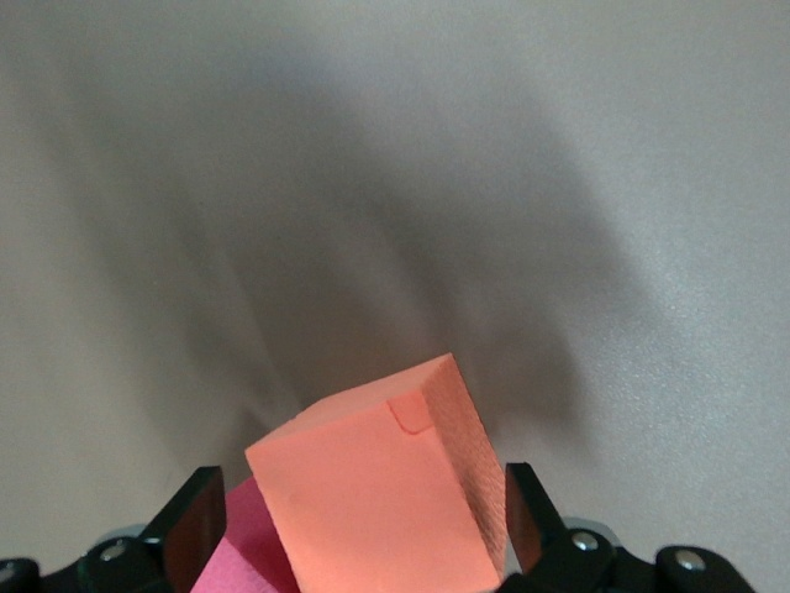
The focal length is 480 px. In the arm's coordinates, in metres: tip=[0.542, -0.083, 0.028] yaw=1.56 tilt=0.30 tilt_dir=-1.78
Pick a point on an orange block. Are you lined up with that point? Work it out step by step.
Orange block: pixel (383, 481)
Going straight down, the gripper lands at: (366, 472)
Offset right in the image ≈ 0.018 m
Offset up in the image ≈ 0.013 m
Image right, in the arm's axes = (cos(yaw), sin(yaw)) = (cos(1.56), sin(1.56)) = (0.011, 1.000)
Image up, in the arm's axes = (-sin(yaw), cos(yaw)) = (-1.000, 0.011)
Move = offset right × image right + offset up × image up = 0.018 × (0.011, 1.000) + 0.013 × (-1.000, 0.011) = (-0.013, 0.018) m
Target = tip + move = (0.542, -0.083) + (-0.013, 0.018) = (0.529, -0.065) m
Length of the move = √((-0.013)² + 0.018²) = 0.022 m
Lined up (within 0.02 m)? 0.022 ≥ 0.02, so no
